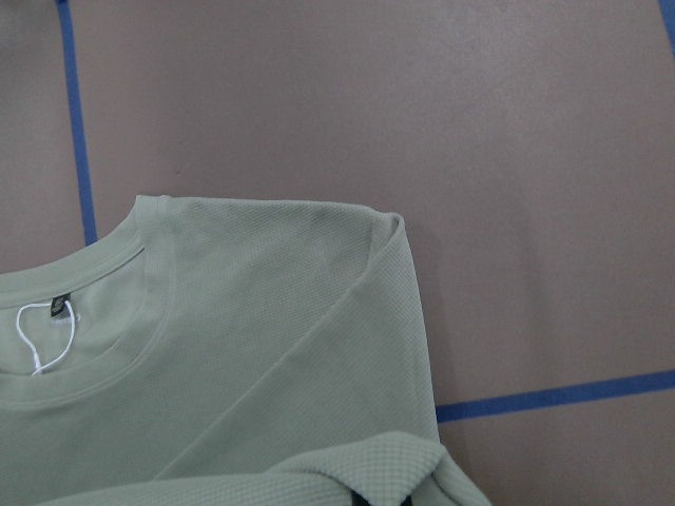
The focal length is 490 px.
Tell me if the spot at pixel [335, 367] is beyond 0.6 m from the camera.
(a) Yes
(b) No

(b) No

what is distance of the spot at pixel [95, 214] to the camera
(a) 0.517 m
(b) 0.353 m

(b) 0.353 m

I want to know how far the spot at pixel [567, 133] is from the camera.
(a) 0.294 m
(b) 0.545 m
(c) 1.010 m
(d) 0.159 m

(a) 0.294 m

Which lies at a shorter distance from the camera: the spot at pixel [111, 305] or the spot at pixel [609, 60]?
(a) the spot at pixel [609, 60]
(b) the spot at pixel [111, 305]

(a) the spot at pixel [609, 60]

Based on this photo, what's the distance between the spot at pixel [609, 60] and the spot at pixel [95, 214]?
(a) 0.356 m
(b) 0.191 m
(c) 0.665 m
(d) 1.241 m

(a) 0.356 m

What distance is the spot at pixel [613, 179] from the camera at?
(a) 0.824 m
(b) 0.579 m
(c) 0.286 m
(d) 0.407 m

(c) 0.286 m

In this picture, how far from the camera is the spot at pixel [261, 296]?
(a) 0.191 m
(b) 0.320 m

(b) 0.320 m

